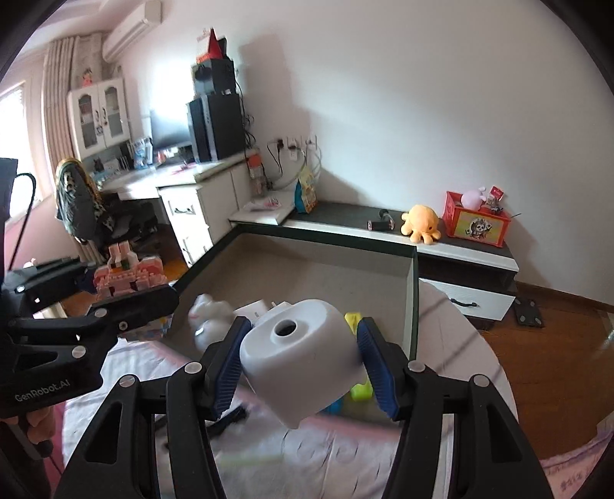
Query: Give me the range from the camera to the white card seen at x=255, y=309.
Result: 267 mm
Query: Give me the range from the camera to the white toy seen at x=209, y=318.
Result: 236 mm
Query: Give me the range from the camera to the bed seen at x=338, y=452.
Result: 155 mm
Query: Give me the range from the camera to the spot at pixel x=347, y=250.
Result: 337 mm
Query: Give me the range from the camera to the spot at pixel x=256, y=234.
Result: 378 mm
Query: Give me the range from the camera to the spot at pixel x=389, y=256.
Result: 317 mm
